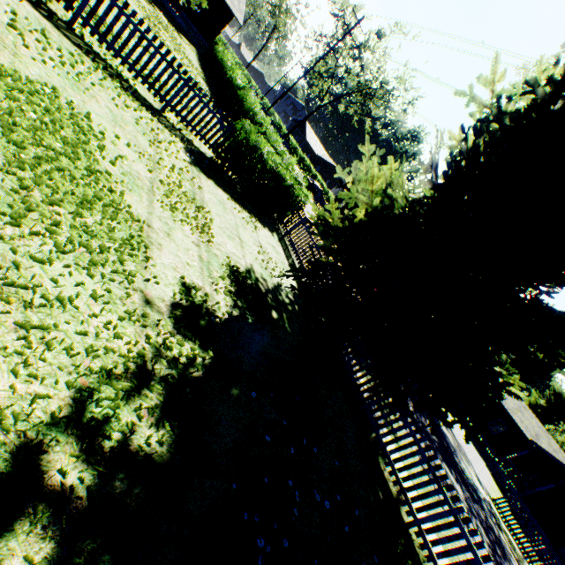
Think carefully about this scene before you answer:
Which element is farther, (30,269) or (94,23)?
(94,23)

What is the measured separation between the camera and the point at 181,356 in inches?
145

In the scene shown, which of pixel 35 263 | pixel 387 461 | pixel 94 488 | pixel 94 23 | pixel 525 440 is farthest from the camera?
pixel 525 440

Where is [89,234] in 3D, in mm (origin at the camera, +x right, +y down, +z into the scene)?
(-2459, -613, 3602)

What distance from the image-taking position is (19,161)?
334 centimetres

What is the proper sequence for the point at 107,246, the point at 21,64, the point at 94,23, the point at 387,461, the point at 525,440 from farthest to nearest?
the point at 525,440
the point at 94,23
the point at 387,461
the point at 21,64
the point at 107,246

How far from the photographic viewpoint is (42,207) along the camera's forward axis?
10.8 ft

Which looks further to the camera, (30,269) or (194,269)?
(194,269)

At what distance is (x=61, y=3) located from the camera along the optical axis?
276 inches

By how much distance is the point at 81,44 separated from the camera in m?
6.71

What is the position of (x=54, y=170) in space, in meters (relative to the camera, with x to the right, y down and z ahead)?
(-2.97, -1.45, 3.67)

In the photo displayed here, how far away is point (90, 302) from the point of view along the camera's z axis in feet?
10.2

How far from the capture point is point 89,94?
5.69 m

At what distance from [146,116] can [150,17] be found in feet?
47.1

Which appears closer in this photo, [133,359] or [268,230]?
[133,359]

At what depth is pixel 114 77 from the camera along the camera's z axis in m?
7.19

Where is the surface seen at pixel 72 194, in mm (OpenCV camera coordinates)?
(-2798, -1172, 3770)

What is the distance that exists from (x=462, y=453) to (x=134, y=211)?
23464mm

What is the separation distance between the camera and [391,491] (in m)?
6.61

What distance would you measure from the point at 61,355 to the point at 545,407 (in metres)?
76.8

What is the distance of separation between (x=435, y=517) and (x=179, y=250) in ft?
25.0

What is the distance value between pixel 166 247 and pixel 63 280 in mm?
1959

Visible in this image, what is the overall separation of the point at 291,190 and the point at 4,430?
10666mm
